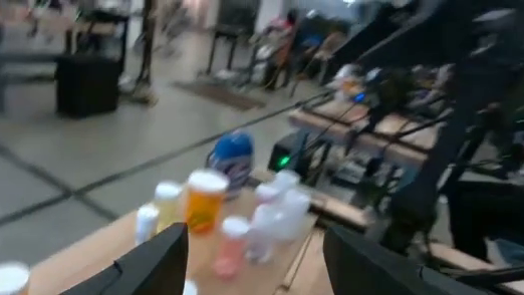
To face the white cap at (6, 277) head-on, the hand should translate 158 millimeters to the left and 74 millimeters down.
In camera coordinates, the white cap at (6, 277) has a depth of 210 millimeters.
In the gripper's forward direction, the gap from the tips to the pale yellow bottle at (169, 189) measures 231 millimeters.
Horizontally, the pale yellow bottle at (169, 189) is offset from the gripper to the left.
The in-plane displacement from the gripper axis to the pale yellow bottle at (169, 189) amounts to 80 millimeters to the left and 71 millimeters down.
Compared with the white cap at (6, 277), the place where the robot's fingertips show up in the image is higher.
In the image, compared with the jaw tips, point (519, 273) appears lower.
